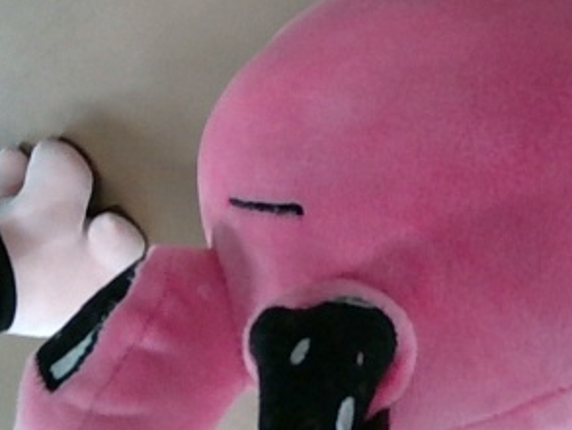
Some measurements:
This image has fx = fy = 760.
How far is the spot at [516, 28] away from the toy near [531, 208]?
Options: 1.9 inches | 0.4 inches | 4.0 inches | 0.9 inches
-> 1.9 inches
How far is the spot at [360, 96] away from the spot at [528, 172]?
Options: 1.7 inches | 0.8 inches
-> 1.7 inches
How far is the spot at [135, 90] away from the spot at [81, 38]?
Options: 0.9 inches | 1.6 inches
-> 1.6 inches
How far is the spot at [551, 149] away from the spot at [407, 331]?
Options: 1.0 inches | 2.0 inches
-> 2.0 inches
